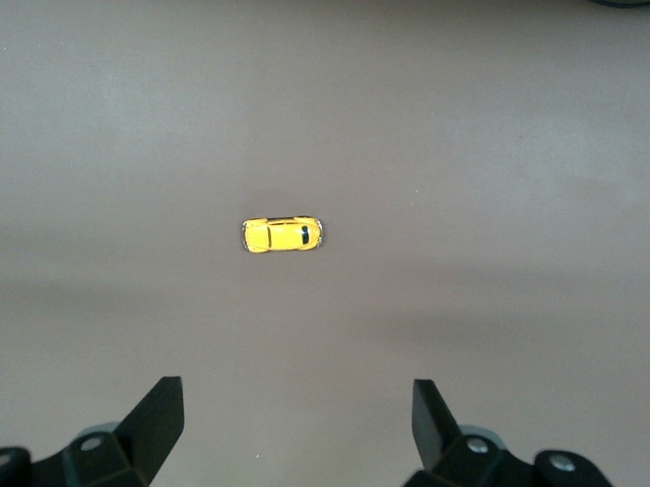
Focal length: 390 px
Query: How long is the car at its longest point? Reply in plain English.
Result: I make the car about 4.3 in.
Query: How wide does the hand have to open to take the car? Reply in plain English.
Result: That'd be about 1.8 in.
